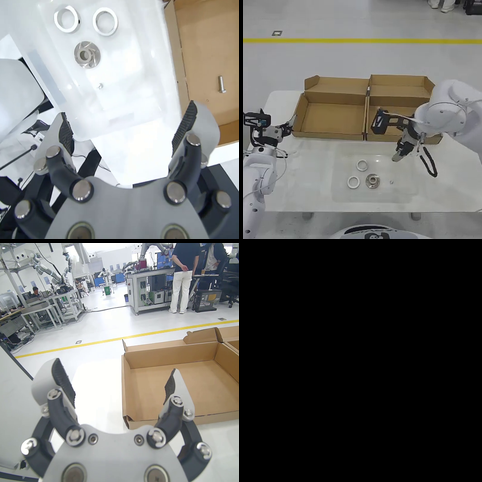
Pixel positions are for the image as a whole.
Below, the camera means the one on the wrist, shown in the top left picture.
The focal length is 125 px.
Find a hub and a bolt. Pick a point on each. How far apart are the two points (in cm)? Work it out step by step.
Hub: pixel (87, 55), depth ≈ 25.7 cm
Bolt: pixel (221, 83), depth ≈ 28.3 cm
Gap in the image plane ≈ 31.2 cm
Depth gap = 28.3 - 25.7 = 2.6 cm
Straight-line distance = √(gap in the image plane² + depth gap²) = √(31.2² + 2.6²) = 31.3 cm
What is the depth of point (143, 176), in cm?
43.8
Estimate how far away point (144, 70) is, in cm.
28.5
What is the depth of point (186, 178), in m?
0.06
